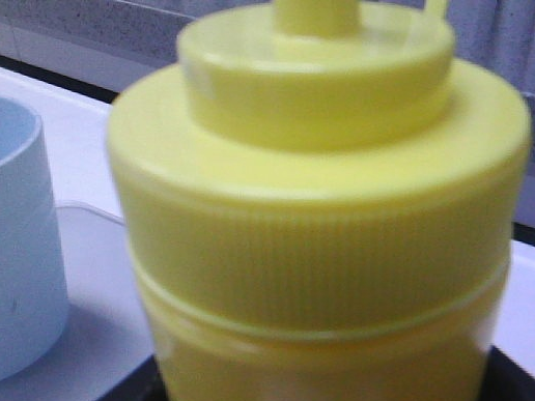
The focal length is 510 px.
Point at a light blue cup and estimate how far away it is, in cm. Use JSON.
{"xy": [17, 250], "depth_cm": 16.0}
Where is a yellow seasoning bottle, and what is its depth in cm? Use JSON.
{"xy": [318, 228], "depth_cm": 5.5}
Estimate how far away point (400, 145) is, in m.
0.062
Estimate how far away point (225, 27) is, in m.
0.069
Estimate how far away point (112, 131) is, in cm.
6.6
